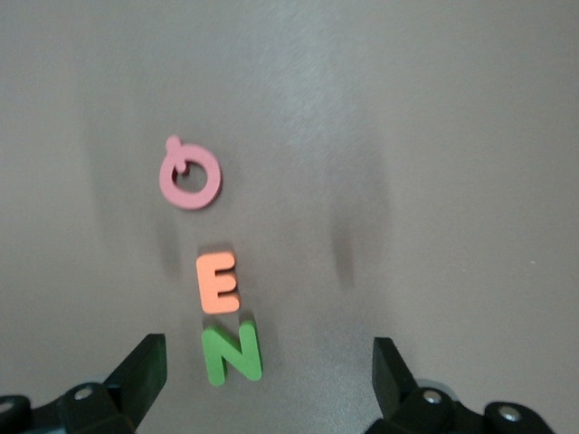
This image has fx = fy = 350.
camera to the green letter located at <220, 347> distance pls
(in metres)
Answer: 0.192 metres
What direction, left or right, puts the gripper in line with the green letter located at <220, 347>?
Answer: left
